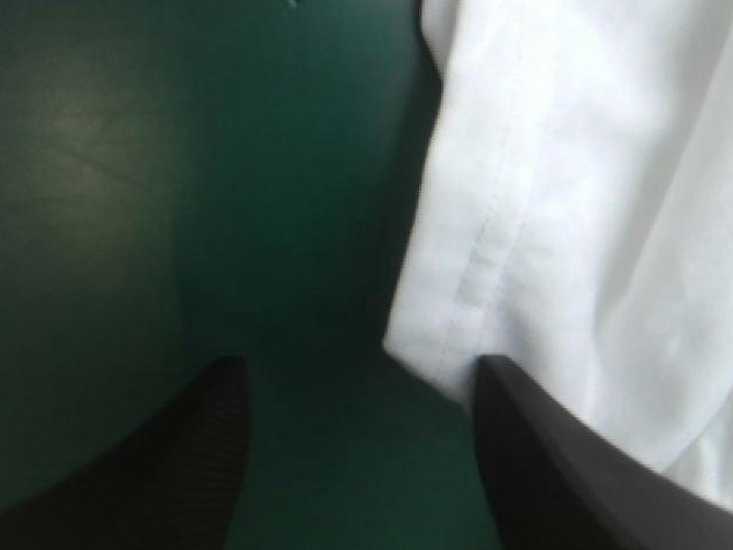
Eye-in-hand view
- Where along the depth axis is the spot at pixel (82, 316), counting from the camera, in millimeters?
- 134 millimeters
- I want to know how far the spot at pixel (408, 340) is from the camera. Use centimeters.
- 12.2 centimeters
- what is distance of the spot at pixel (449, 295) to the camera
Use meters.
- 0.120 meters
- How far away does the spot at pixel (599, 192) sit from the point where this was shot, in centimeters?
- 12.6 centimeters
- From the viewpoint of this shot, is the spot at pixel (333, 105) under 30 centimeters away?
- yes
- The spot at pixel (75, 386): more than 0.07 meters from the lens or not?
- yes
